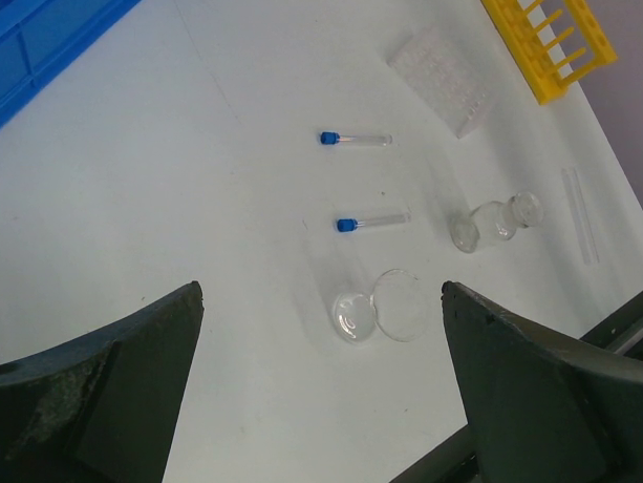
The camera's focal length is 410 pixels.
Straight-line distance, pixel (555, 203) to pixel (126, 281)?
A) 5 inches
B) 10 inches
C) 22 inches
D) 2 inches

C) 22 inches

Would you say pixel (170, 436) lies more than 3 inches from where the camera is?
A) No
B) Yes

B) Yes

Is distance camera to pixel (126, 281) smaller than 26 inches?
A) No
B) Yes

B) Yes

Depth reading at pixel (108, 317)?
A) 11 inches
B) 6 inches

A) 11 inches

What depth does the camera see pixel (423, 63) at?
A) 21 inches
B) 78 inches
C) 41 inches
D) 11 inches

A) 21 inches

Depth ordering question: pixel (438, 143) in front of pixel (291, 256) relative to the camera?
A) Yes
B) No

B) No

